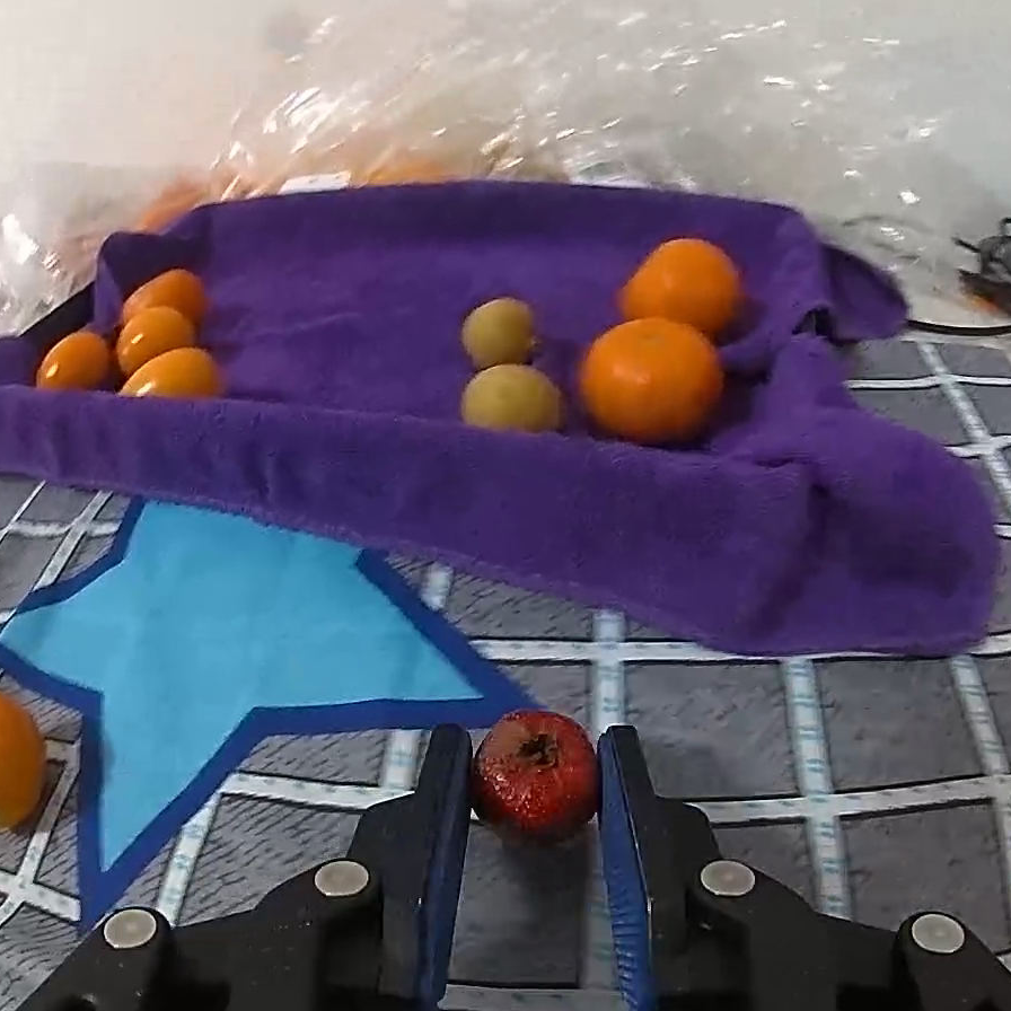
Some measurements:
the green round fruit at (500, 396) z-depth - 181 mm
